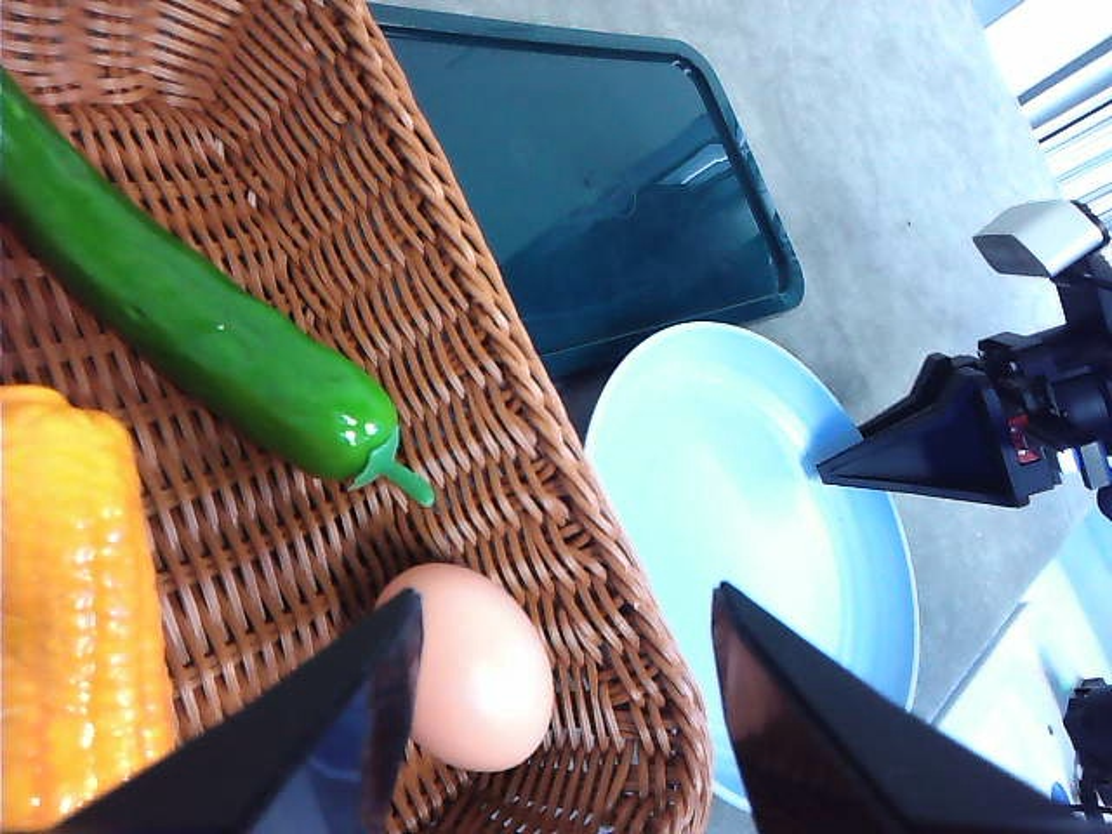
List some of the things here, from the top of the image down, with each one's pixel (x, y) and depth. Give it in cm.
1. brown wicker basket: [284, 141], 25.0 cm
2. dark green tray: [617, 191], 38.4 cm
3. light blue plate: [706, 442], 36.3 cm
4. yellow corn cob: [86, 690], 14.9 cm
5. pink egg: [485, 701], 20.6 cm

